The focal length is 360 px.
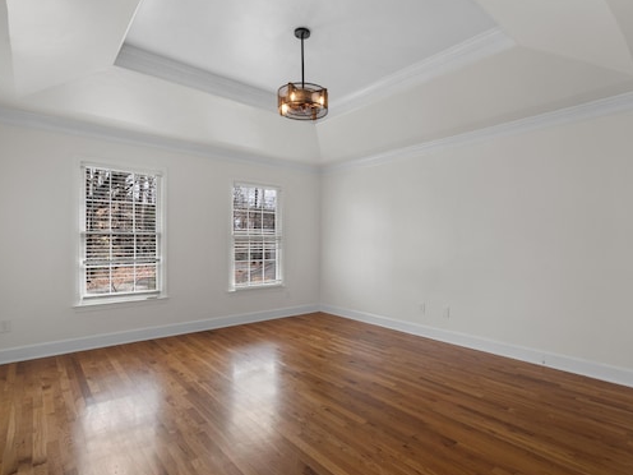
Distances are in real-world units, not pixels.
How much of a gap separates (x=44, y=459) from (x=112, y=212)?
3.15 meters

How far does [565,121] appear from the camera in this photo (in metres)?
3.78

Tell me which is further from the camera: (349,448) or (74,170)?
(74,170)

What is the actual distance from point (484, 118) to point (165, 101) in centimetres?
368

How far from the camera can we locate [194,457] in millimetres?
2241

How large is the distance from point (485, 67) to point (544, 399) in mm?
3101

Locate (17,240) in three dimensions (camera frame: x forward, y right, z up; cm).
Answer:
(413, -327, -4)

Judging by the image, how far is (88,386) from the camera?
3.38 m

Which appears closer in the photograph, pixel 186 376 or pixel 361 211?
pixel 186 376

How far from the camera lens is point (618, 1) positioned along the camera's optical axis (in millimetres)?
2297

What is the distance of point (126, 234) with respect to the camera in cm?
484

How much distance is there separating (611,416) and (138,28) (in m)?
5.12

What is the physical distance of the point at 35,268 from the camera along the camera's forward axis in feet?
13.9

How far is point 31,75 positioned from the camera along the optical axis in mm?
3413

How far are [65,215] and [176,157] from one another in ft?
5.10

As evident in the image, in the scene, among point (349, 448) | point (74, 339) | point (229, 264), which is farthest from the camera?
point (229, 264)

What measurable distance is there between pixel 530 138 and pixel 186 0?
3.70m

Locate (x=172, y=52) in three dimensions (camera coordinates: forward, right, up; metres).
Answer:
(3.80, -1.44, 1.86)

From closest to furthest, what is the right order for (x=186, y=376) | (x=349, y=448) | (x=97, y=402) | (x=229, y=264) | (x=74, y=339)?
(x=349, y=448) < (x=97, y=402) < (x=186, y=376) < (x=74, y=339) < (x=229, y=264)

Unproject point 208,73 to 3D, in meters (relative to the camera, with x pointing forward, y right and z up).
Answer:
(4.25, -1.22, 1.86)

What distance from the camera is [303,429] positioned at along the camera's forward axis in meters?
2.56

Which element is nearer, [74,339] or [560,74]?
[560,74]

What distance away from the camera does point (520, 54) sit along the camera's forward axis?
3237 mm
